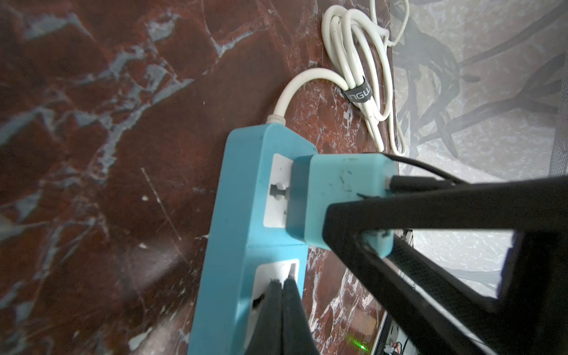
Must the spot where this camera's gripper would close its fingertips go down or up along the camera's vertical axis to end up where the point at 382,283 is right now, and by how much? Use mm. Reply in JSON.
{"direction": "up", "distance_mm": 17}

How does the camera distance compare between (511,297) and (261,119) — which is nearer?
(511,297)

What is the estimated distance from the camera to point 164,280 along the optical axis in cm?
9.0

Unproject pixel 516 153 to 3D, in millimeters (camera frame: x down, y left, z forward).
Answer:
(-40, -438, 373)

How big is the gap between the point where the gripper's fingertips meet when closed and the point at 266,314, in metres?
0.024

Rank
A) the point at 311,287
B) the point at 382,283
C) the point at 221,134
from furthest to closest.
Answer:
the point at 311,287, the point at 221,134, the point at 382,283

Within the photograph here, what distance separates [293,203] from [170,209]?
5.7cm

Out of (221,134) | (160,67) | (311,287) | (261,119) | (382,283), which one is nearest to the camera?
(382,283)

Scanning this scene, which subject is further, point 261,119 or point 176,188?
point 261,119

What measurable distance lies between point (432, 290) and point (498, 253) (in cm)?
56.0

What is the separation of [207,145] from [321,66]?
135mm

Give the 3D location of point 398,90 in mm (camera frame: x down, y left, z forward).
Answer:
(-181, -261, 449)

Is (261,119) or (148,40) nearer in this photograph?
(148,40)

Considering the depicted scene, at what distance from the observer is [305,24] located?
163 millimetres

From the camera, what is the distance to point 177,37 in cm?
9.1

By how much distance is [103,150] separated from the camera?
0.074 m

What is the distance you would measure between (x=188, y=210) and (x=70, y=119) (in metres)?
0.052

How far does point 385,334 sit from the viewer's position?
339mm

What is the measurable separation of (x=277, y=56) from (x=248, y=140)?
78 mm

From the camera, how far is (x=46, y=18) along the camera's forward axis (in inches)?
2.48

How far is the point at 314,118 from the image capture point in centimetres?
17.8

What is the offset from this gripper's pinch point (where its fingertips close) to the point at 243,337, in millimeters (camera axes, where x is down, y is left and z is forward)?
(14, 17, -10)

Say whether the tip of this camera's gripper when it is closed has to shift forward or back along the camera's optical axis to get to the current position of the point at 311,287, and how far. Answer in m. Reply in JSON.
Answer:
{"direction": "forward", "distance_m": 0.085}

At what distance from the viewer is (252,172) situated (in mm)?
92

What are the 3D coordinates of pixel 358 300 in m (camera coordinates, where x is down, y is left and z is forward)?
(0.154, -0.101, 0.265)

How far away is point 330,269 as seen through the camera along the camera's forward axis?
0.207 metres

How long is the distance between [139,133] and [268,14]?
11.1cm
